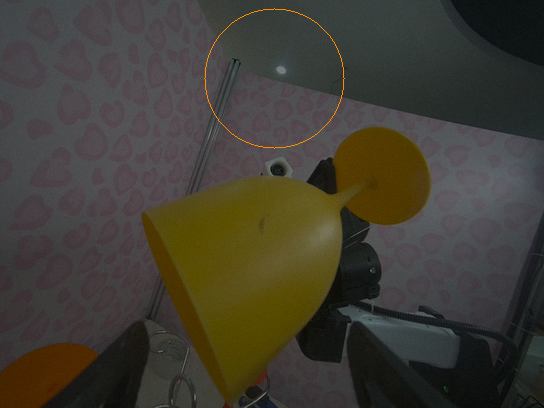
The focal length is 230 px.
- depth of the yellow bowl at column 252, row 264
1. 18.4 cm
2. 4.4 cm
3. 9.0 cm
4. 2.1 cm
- 3
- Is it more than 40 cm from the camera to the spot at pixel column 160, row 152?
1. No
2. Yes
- 2
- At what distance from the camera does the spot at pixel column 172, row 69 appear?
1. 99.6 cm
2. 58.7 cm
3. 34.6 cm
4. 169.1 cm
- 2
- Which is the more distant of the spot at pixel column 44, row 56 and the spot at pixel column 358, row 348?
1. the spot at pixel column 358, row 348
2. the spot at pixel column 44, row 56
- 2
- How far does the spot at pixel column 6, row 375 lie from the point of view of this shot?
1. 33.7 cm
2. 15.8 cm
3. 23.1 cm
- 2
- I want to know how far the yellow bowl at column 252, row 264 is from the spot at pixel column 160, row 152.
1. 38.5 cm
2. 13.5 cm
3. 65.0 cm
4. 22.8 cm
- 3
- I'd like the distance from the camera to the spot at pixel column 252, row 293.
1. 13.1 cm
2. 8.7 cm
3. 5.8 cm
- 2
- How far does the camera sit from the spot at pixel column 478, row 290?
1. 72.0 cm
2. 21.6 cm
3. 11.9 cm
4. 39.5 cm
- 1
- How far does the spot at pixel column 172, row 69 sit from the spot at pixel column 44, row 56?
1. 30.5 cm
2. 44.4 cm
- 1
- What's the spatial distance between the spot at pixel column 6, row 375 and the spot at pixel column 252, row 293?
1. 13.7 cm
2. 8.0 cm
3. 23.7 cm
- 3
